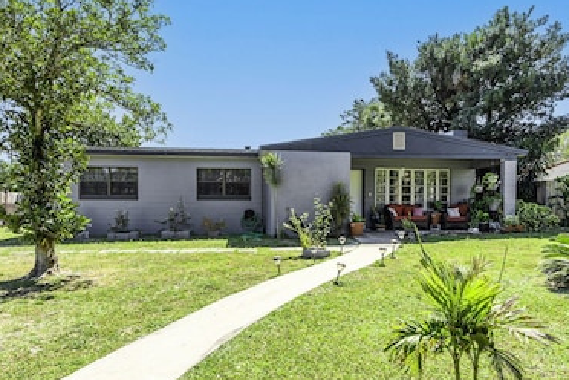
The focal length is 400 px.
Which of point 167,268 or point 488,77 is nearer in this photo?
point 167,268

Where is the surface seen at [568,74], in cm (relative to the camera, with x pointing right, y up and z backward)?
(1372, 552, -1942)

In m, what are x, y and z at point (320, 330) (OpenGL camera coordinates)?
(0.42, -1.63, -4.54)

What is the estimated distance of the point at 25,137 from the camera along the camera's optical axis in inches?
289

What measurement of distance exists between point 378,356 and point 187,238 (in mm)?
10194

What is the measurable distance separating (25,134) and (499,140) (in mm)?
20261

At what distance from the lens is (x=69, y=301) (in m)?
6.02

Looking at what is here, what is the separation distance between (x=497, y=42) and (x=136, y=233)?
19.3 meters

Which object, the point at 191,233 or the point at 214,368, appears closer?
the point at 214,368

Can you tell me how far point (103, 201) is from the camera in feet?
45.1

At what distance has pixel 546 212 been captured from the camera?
1387 centimetres

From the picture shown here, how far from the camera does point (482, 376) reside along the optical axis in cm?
331

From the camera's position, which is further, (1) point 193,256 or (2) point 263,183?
(2) point 263,183

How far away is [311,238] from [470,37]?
1720 cm

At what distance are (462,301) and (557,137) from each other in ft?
73.6

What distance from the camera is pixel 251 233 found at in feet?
44.1

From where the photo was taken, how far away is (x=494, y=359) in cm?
223

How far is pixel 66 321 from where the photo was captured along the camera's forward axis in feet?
16.8

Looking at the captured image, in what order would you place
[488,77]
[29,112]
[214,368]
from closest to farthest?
[214,368] → [29,112] → [488,77]

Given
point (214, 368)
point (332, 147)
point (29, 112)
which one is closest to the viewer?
point (214, 368)

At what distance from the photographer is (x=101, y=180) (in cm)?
1377

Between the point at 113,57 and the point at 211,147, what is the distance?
679cm

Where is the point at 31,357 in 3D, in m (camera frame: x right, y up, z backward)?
(-2.54, -1.70, -3.99)
